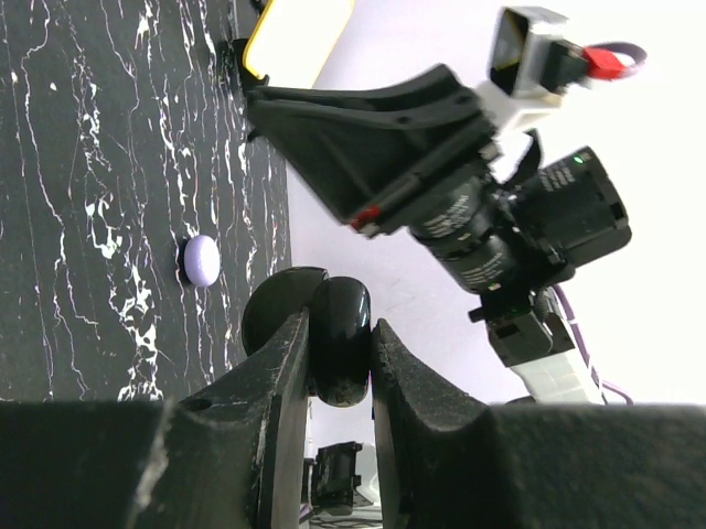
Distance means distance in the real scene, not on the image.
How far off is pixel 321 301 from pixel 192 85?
381 millimetres

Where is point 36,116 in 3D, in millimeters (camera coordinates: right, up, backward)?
(-171, 84, -237)

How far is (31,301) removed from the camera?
22.9cm

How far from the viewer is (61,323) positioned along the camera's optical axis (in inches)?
9.81

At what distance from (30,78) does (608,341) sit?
0.897m

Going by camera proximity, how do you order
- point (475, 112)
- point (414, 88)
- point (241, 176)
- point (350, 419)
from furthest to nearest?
1. point (350, 419)
2. point (241, 176)
3. point (414, 88)
4. point (475, 112)

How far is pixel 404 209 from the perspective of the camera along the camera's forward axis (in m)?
0.246

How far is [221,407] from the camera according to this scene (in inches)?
2.81

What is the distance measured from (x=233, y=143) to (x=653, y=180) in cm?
71.4

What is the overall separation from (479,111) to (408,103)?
0.048 m

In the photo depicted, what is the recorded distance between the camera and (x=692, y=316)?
76.6 centimetres

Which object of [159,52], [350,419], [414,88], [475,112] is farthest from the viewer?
[350,419]

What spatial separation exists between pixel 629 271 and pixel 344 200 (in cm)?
74.0

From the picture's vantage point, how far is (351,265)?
846 mm

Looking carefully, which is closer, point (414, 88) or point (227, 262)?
point (414, 88)

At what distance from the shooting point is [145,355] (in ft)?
1.090

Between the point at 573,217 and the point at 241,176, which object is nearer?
the point at 573,217

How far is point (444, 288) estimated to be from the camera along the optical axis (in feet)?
2.748

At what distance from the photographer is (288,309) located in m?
0.158

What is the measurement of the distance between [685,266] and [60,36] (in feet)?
3.067

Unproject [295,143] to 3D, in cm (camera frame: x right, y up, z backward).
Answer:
(-2.7, 6.5, -22.9)

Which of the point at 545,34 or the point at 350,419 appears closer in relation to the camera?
the point at 545,34

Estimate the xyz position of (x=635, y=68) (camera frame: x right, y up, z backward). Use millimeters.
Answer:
(157, 107, -230)
